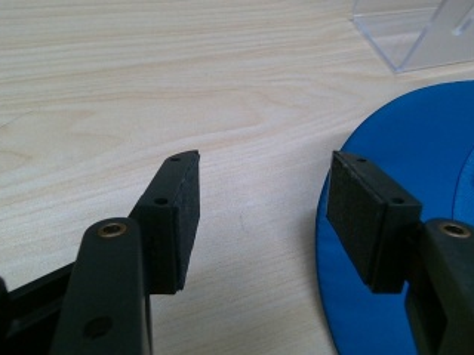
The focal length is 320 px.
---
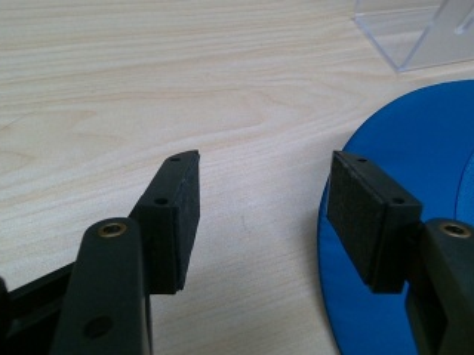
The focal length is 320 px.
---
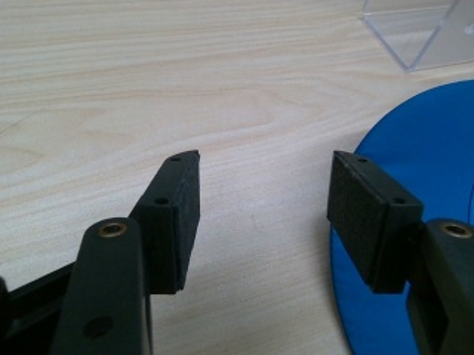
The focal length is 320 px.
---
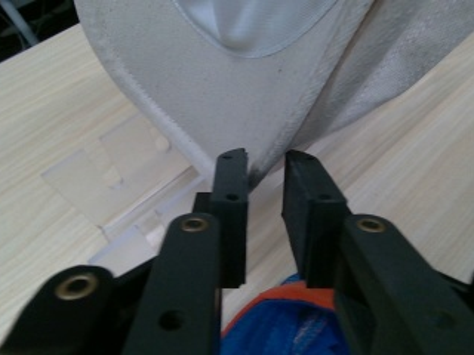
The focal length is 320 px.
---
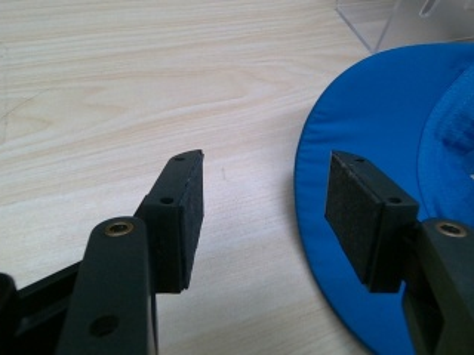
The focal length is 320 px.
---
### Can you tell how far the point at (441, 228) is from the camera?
2.8 in

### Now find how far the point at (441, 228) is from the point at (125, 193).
5.2 in

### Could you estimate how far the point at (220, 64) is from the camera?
8.5 in

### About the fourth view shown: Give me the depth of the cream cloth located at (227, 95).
6.3 in

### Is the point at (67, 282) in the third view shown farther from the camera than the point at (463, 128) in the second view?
No

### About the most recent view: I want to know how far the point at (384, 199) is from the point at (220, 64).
6.7 in

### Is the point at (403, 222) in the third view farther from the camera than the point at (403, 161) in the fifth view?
No

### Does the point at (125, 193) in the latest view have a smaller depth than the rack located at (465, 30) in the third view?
Yes

